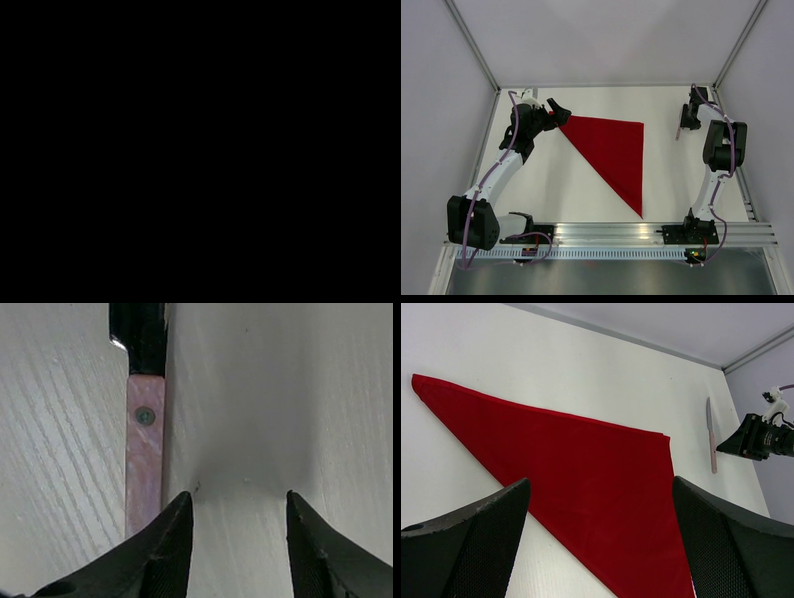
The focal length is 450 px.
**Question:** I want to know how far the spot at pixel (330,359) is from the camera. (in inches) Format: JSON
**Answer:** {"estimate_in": 5.4}

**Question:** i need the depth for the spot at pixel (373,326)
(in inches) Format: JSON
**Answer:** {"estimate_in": 5.2}

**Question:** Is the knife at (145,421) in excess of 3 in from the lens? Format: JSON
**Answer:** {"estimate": true}

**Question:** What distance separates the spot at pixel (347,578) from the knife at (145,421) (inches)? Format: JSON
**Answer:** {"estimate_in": 3.5}

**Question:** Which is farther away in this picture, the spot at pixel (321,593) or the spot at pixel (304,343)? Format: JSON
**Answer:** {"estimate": "spot at pixel (304,343)"}

